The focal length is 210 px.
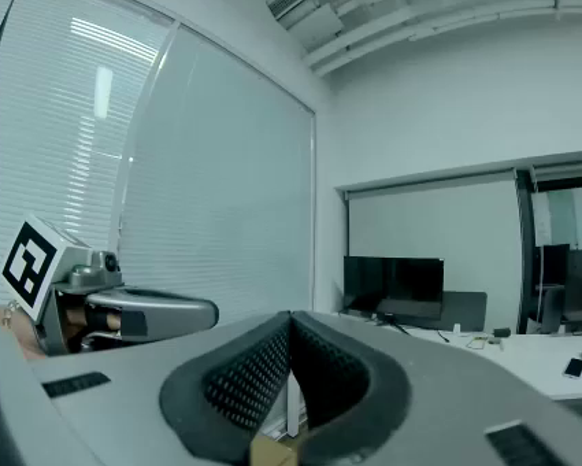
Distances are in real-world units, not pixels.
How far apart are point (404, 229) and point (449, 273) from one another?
0.472 metres

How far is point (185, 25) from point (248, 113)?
0.637 metres

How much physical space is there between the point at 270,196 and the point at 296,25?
61.67 inches

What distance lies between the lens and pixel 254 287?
46.55 inches

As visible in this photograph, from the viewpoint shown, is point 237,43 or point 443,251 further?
point 443,251

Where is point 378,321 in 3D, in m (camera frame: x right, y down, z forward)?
(0.622, 0.641, 1.392)

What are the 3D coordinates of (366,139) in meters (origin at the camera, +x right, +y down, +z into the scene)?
(0.641, -0.781, 1.583)

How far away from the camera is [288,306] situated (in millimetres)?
1397

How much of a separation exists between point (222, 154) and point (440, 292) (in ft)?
4.872

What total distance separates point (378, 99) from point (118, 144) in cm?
188.1

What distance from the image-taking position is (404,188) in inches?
59.86

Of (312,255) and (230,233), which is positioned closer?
(230,233)

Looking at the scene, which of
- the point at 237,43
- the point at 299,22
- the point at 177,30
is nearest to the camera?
the point at 177,30

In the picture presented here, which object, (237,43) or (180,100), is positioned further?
(237,43)

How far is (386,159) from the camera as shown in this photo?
58.02 inches

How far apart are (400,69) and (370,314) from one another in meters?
2.053

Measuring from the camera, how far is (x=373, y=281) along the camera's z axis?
136.0 cm

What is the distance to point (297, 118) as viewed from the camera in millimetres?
1461

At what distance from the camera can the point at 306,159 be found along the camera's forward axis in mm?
1537

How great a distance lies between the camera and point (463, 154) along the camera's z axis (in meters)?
1.107

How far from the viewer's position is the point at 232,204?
106.9 centimetres

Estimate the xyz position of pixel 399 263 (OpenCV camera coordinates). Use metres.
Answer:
(0.689, 0.207, 1.248)

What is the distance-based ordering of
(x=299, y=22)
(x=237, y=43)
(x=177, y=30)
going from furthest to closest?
(x=299, y=22) → (x=237, y=43) → (x=177, y=30)
